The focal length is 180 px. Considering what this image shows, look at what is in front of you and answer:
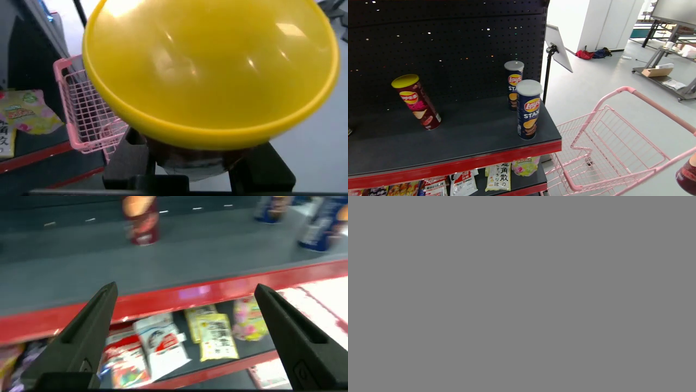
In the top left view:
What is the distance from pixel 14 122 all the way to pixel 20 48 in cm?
24.4

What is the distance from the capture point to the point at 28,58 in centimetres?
65.3

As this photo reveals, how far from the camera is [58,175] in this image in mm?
954

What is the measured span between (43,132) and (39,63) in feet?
0.830

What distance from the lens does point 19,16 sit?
48.3 cm

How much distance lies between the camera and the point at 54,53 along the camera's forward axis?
67.4 centimetres

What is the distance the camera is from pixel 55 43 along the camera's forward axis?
0.672m

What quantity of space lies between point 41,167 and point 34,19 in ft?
2.538

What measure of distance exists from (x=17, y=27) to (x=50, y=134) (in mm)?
365

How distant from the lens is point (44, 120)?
0.616 m

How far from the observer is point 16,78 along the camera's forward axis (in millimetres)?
700

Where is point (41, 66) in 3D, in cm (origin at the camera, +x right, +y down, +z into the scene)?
(-49.4, -11.4, 69.9)

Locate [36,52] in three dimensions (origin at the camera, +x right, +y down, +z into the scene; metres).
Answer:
(-0.474, -0.154, 0.644)

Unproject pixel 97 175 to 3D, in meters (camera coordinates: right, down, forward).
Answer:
(-0.429, 0.455, 1.060)

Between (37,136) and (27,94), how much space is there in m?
0.200

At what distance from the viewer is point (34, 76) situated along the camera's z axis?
724 mm

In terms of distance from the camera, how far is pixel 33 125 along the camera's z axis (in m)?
0.614

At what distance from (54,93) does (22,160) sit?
265 mm
